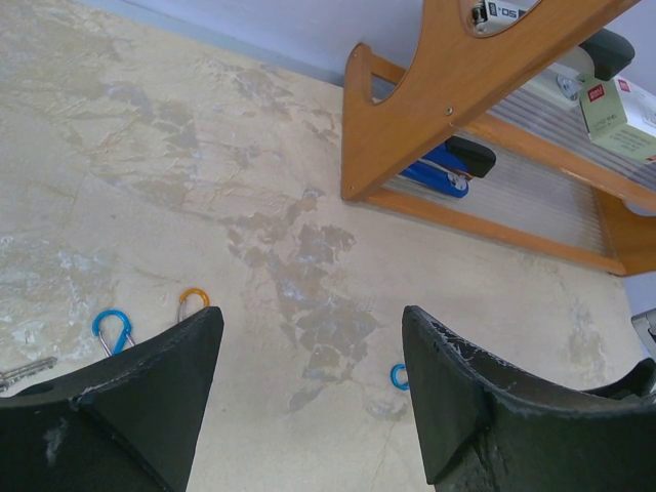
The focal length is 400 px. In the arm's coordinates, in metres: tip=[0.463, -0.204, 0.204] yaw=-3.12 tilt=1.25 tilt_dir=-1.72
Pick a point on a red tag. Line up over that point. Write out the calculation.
Red tag: pixel (596, 92)
Spot straight below the gripper: (206, 363)
Error right in the image ≈ 0.288 m
Error up in the image ≈ 0.239 m
Image right, in the arm's axes = (cos(yaw), sin(yaw)) = (cos(-3.12), sin(-3.12)) = (-1.000, -0.022)
Image up, in the arm's axes = (-sin(yaw), cos(yaw)) = (0.022, -1.000)
Move = error right × image right + error up × image up = 0.288 × (-1.000, -0.022) + 0.239 × (0.022, -1.000) = (-0.283, -0.245) m
Goal = tip + move = (0.463, -0.204) + (-0.283, -0.245) = (0.180, -0.449) m
Length of the move = √((-0.283)² + (-0.245)²) = 0.374 m
Already lined up (within 0.02 m)? 0.374 ≥ 0.02, so no
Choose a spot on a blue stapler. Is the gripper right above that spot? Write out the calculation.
Blue stapler: pixel (458, 159)
Spot straight below the gripper: (206, 363)
Error right in the image ≈ 0.228 m
Error up in the image ≈ 0.216 m
Image right, in the arm's axes = (cos(yaw), sin(yaw)) = (cos(-3.12), sin(-3.12)) = (-1.000, -0.022)
Image up, in the arm's axes = (-sin(yaw), cos(yaw)) = (0.022, -1.000)
Move = error right × image right + error up × image up = 0.228 × (-1.000, -0.022) + 0.216 × (0.022, -1.000) = (-0.223, -0.221) m
Goal = tip + move = (0.463, -0.204) + (-0.223, -0.221) = (0.240, -0.425) m
Length of the move = √((-0.223)² + (-0.221)²) = 0.314 m
Lined up (within 0.02 m)? 0.314 ≥ 0.02, so no
